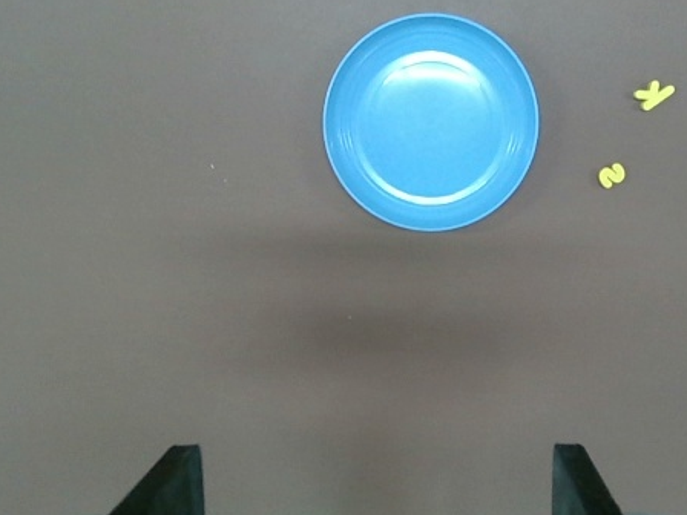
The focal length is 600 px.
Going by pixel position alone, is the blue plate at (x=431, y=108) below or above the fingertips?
above
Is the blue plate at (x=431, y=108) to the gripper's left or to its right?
right
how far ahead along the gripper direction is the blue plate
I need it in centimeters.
40.7cm
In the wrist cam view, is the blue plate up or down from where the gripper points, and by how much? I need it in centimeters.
14.5cm up
